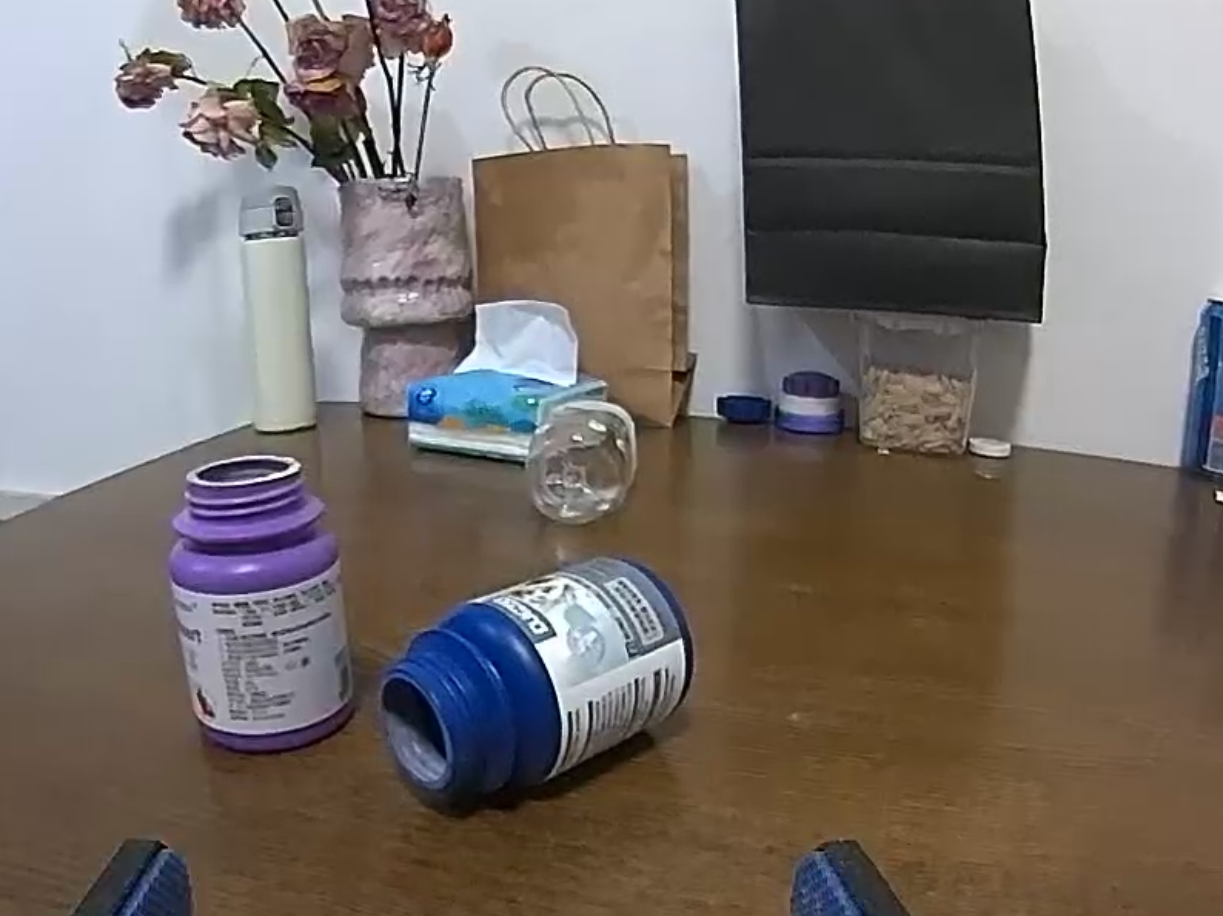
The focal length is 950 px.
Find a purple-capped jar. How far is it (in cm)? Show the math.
Pixel: (254, 571)
Opposite edges: (176, 617), (341, 590)
Span in pixels = √((341 − 176)² + (617 − 590)²) = 167 px
Actual span ≈ 6.1 cm
Distance from the camera = focal length × actual span / span in pixels = 950 × 6.1 / 167 = 34.7 cm
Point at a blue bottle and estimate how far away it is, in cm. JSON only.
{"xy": [536, 676], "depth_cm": 28.5}
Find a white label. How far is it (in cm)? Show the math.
Pixel: (262, 662)
Opposite edges: (186, 665), (346, 646)
Span in pixels = √((346 − 186)² + (665 − 646)²) = 161 px
Actual span ≈ 6.0 cm
Distance from the camera = focal length × actual span / span in pixels = 950 × 6.0 / 161 = 35.4 cm
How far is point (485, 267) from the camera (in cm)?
90.1
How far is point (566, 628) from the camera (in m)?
0.296
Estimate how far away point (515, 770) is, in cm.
29.4
